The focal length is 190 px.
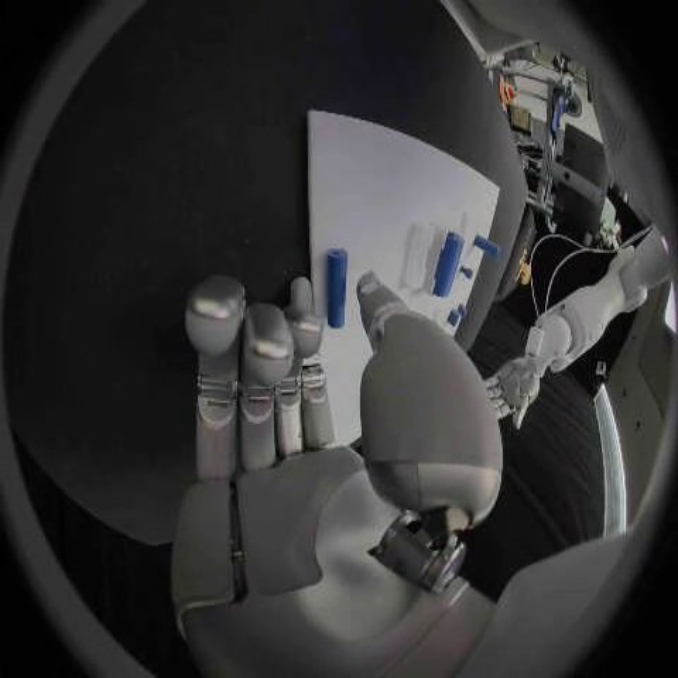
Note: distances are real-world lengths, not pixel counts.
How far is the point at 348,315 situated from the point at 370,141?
0.406 ft

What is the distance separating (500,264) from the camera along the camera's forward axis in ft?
1.53

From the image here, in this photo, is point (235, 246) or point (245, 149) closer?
point (245, 149)

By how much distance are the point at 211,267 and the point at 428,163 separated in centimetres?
20.3

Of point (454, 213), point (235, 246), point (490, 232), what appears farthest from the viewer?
point (490, 232)

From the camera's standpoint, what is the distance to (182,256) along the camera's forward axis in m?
0.09

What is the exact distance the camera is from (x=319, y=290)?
15.3 centimetres

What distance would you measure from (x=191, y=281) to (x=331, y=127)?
12.0cm

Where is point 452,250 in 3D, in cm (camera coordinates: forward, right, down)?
(18.1, 13.5, -7.9)

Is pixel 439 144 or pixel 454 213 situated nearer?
pixel 439 144

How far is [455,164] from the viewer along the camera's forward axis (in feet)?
0.52

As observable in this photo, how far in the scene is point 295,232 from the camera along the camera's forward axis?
0.12 m

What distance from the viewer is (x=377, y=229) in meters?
0.15

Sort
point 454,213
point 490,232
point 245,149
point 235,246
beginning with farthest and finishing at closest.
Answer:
point 490,232 → point 454,213 → point 235,246 → point 245,149

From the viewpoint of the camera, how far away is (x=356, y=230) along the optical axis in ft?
0.47

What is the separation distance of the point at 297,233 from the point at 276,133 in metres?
0.06

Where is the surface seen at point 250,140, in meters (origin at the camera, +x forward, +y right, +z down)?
(0.079, -0.046, -0.089)

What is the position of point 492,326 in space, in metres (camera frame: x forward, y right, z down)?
(1.675, 1.769, -0.099)

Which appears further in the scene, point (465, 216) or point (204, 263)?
point (465, 216)

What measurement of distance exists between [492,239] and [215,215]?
0.50 metres

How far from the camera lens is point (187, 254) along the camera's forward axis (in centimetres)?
9.0

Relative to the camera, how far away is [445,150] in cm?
14.4

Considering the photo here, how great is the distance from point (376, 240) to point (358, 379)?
147mm
